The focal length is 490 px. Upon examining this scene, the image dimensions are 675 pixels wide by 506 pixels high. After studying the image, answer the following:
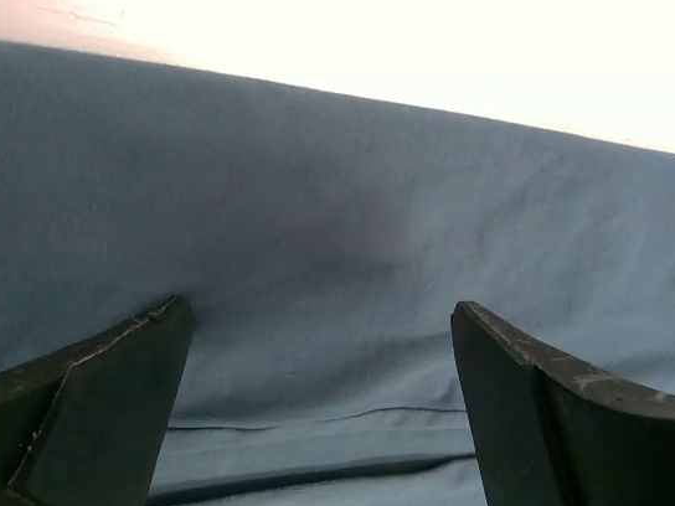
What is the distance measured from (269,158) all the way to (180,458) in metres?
0.109

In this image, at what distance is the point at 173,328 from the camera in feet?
0.453

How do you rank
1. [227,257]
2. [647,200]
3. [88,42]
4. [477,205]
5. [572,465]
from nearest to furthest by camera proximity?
[572,465], [88,42], [227,257], [477,205], [647,200]

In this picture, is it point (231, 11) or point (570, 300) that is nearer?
point (231, 11)

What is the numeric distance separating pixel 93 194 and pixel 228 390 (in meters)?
0.077

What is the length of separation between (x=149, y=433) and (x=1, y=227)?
6.8cm

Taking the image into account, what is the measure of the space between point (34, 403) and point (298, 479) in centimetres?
13.4

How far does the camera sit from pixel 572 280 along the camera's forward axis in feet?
0.652

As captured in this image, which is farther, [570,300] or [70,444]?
[570,300]

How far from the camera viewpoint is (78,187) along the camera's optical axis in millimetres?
132

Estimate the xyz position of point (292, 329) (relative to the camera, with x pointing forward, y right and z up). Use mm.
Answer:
(166, -15, -26)

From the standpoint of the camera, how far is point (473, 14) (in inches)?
6.02

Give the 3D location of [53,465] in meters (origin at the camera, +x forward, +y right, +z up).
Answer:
(0.081, -0.048, -0.036)

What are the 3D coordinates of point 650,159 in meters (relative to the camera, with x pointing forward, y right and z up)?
(0.195, 0.126, 0.038)

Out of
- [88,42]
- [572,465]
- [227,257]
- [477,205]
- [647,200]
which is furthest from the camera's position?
[647,200]

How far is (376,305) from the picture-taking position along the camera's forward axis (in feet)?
0.569

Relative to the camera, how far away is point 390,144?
157 mm

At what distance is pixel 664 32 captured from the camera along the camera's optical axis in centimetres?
17.9

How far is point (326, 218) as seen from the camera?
0.517 ft

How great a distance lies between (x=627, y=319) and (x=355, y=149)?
15.3cm

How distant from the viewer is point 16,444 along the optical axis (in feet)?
0.237

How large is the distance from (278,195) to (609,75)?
0.130 meters
